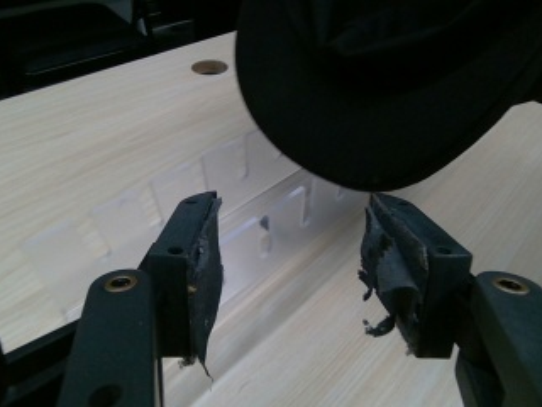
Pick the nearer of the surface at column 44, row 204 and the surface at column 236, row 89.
surface at column 44, row 204
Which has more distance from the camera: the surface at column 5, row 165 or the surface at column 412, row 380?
surface at column 5, row 165
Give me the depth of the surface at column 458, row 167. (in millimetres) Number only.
367
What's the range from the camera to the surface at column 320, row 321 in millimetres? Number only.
239
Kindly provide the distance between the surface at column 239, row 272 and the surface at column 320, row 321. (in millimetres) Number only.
63
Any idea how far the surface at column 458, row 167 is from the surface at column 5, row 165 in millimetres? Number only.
433
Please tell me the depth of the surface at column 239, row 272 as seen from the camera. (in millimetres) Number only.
229
